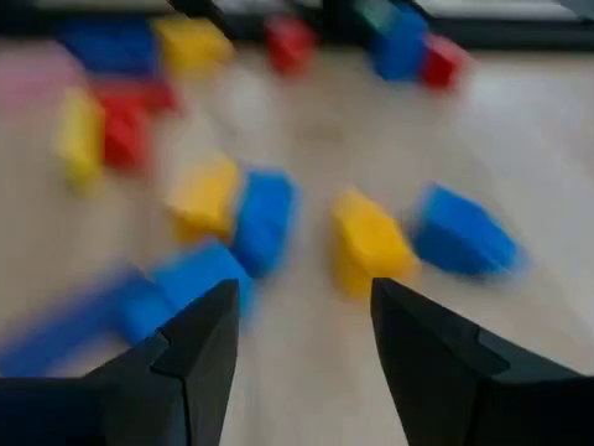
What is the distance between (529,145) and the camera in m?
0.352

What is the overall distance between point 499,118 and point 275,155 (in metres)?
0.217

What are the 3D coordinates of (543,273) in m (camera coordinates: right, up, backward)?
(0.151, -0.031, -0.258)

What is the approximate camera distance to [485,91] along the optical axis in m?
0.410

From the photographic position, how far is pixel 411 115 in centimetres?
36.2

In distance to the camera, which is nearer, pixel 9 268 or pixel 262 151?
pixel 9 268

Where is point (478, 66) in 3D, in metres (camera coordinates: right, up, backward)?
(0.194, 0.169, -0.449)

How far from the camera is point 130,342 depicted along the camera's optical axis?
17.8 centimetres

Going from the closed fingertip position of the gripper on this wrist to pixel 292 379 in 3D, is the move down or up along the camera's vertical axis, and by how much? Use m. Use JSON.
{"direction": "down", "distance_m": 0.055}

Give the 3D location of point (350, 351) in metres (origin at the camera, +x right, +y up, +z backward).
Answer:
(0.026, -0.064, -0.204)

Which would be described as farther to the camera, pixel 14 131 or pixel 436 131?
pixel 436 131

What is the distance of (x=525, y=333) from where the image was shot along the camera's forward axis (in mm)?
225

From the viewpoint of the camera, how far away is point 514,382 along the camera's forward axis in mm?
59

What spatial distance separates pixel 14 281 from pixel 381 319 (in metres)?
0.198

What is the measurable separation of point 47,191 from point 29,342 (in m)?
0.113

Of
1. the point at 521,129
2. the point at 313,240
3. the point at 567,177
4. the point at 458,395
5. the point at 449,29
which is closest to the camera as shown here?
the point at 458,395

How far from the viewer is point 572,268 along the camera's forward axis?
26.3cm

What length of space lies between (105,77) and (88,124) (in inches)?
4.24

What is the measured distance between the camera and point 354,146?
12.60 inches

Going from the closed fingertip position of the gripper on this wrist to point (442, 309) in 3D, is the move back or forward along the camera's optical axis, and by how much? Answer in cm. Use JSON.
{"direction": "back", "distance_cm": 2.1}

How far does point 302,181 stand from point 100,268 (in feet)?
0.468

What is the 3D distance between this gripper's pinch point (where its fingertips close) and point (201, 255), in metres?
0.095

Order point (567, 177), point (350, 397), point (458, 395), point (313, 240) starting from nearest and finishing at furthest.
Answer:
point (458, 395)
point (350, 397)
point (313, 240)
point (567, 177)

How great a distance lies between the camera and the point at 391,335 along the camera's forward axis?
93 millimetres

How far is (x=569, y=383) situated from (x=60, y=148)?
30.6 centimetres

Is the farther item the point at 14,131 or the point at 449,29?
the point at 449,29

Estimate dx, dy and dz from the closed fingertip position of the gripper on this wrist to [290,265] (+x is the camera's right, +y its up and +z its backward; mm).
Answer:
(-7, -6, -124)
